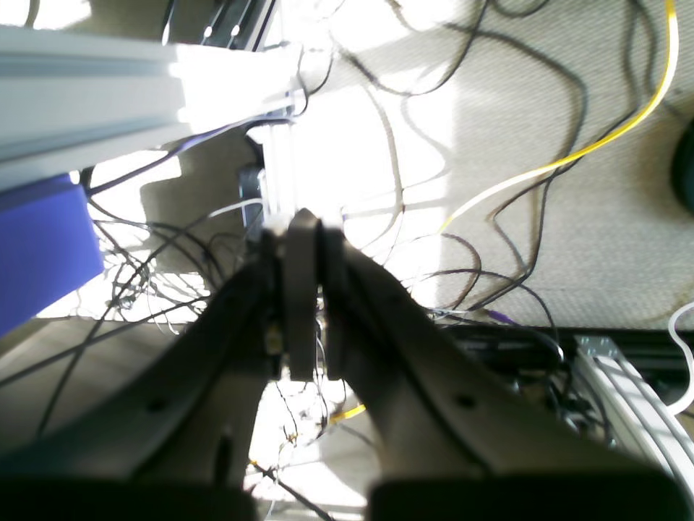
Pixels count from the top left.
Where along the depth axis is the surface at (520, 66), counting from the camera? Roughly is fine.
It's 0.60 m away.
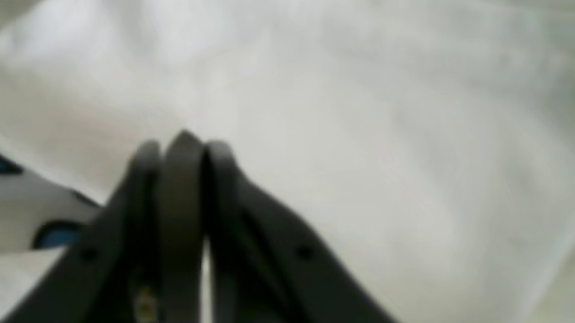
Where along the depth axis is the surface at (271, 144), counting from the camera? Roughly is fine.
It's 0.15 m away.
